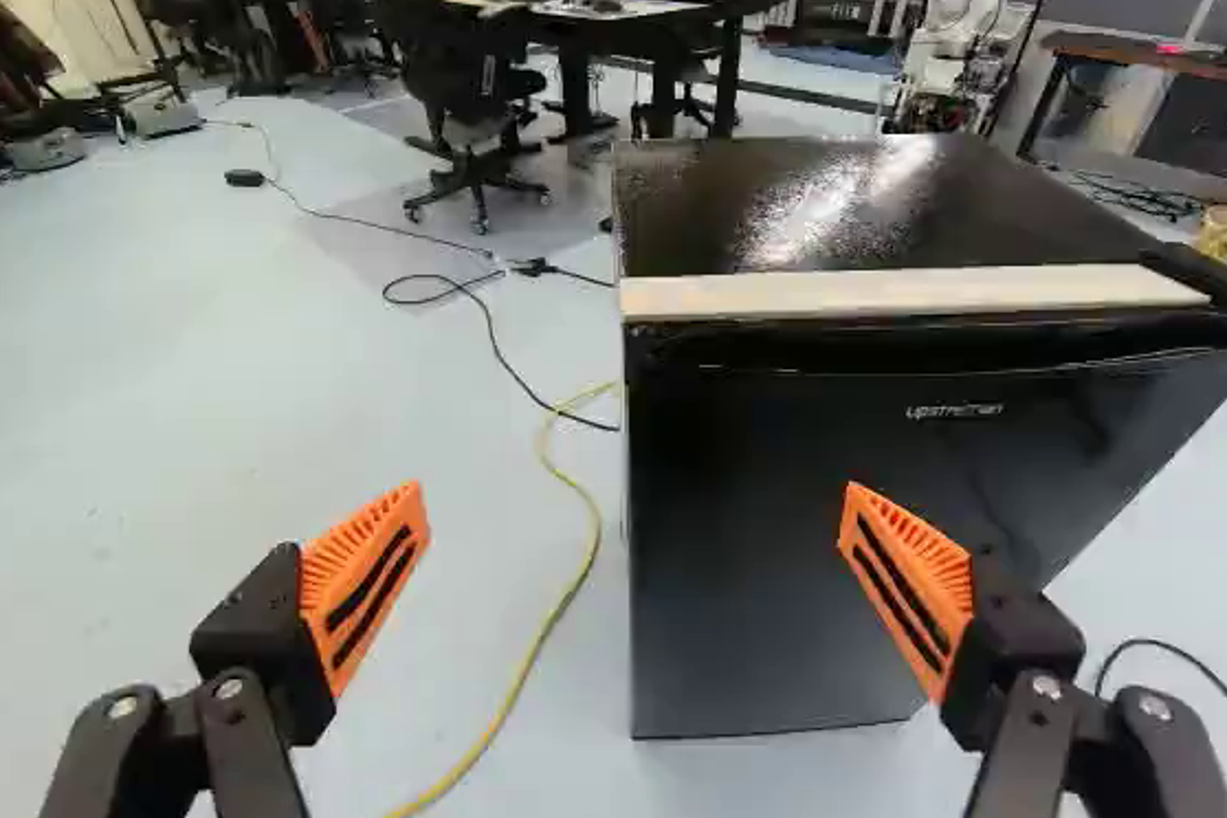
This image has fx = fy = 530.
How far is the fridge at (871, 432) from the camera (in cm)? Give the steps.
Real size ≈ 45.9 cm
Edges: (625, 440), (1203, 422)
Size in the image = √((1203 - 625)² + (440 - 422)²) = 578 px
Depth = focal length · real size / size in the image = 530 · 45.9 / 578 = 42.1 cm
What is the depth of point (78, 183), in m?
2.775
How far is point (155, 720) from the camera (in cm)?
10.0
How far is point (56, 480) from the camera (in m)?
1.221
